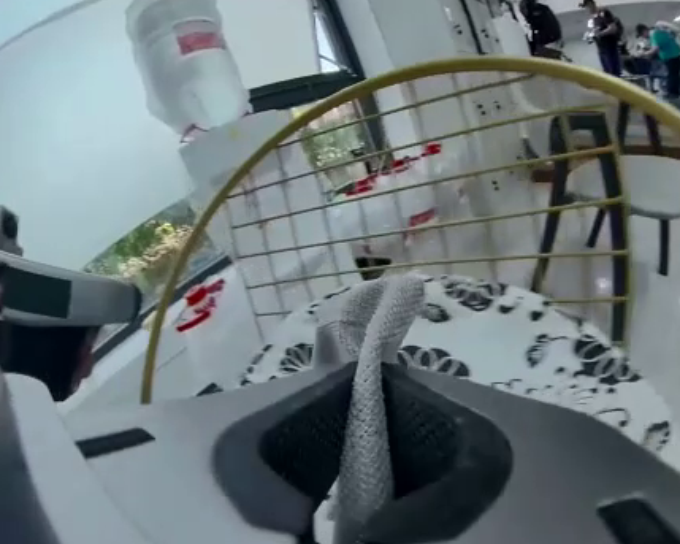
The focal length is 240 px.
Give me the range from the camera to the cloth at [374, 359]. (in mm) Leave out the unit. 100
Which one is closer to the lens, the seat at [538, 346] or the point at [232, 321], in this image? seat at [538, 346]
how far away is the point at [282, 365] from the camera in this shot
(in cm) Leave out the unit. 27.3
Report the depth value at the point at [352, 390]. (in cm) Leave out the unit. 9.6
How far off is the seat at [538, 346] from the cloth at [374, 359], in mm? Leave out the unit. 154
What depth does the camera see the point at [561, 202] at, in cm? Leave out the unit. 44.6
